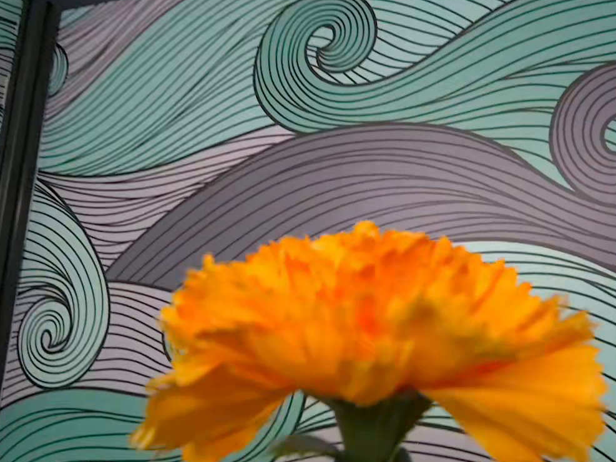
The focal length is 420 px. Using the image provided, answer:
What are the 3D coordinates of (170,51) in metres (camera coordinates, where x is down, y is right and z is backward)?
(-0.199, -0.158, -0.525)

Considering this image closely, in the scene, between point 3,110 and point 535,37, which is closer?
point 535,37

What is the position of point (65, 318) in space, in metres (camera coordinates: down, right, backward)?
(0.094, -0.273, -0.526)

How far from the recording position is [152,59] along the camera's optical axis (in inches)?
21.04

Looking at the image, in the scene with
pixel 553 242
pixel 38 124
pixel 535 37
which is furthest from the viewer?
pixel 38 124

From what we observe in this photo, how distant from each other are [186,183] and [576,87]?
1.302ft

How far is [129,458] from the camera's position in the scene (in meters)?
0.465

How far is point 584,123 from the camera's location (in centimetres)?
32.7

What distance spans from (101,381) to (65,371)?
52 mm

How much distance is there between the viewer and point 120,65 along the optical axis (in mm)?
554

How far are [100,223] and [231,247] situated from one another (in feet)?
0.590

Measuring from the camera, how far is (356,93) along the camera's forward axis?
418 mm

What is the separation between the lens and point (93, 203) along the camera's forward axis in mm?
535

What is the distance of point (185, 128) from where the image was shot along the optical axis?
0.498 meters

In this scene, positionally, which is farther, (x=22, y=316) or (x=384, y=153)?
(x=22, y=316)

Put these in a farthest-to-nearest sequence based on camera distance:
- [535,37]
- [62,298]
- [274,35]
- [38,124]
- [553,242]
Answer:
1. [38,124]
2. [62,298]
3. [274,35]
4. [535,37]
5. [553,242]

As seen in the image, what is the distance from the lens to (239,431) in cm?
9.2

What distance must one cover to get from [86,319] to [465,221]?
43.0cm

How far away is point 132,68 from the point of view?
0.546 metres

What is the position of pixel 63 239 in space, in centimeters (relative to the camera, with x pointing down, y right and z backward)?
(0.9, -28.5, -54.5)

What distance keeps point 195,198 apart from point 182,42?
0.596 ft

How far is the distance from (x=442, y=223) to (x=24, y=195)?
51.4cm

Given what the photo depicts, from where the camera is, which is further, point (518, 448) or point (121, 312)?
point (121, 312)
